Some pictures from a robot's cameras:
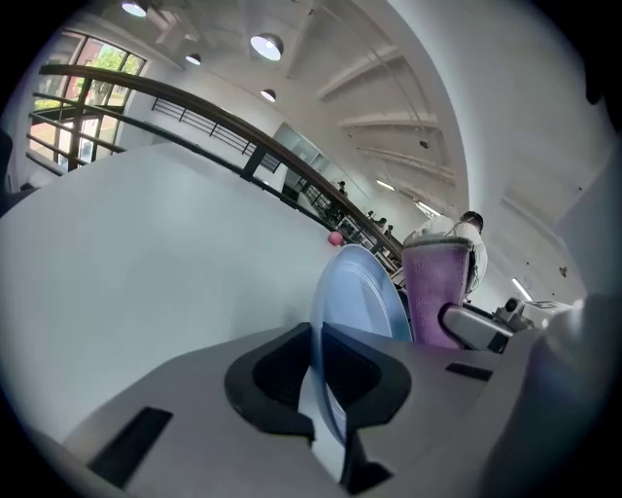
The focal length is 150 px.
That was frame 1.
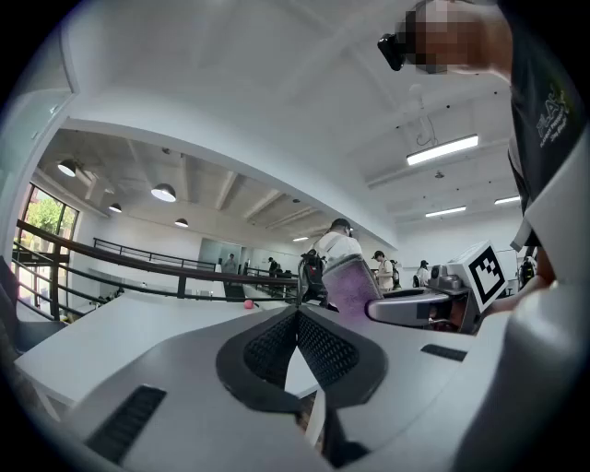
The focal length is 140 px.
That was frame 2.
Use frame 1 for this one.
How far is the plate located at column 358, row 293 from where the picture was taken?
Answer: Approximately 0.19 metres.
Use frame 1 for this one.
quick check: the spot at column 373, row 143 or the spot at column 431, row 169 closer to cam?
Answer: Going with the spot at column 431, row 169.
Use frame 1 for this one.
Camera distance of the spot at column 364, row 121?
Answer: The depth is 3.57 metres.
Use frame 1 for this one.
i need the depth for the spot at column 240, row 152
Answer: Roughly 4.57 metres from the viewpoint.
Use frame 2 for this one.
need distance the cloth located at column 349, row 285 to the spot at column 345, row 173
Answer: Best guess: 3.18 metres.
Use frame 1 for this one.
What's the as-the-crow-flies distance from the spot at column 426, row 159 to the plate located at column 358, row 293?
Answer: Approximately 4.91 metres.
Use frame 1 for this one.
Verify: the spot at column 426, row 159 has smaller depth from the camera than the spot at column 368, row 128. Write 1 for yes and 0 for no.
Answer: 1
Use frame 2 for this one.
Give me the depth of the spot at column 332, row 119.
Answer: About 2.05 metres.
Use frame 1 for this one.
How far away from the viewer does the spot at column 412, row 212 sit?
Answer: The camera is 4.57 metres from the spot at column 412, row 212.
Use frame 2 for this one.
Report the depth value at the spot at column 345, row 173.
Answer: About 2.79 metres from the camera.
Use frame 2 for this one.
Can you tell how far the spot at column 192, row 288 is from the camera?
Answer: 4.82 metres or so.
